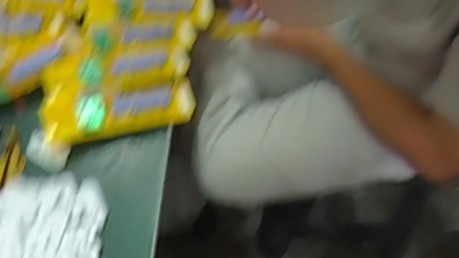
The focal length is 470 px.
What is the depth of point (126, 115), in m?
0.517
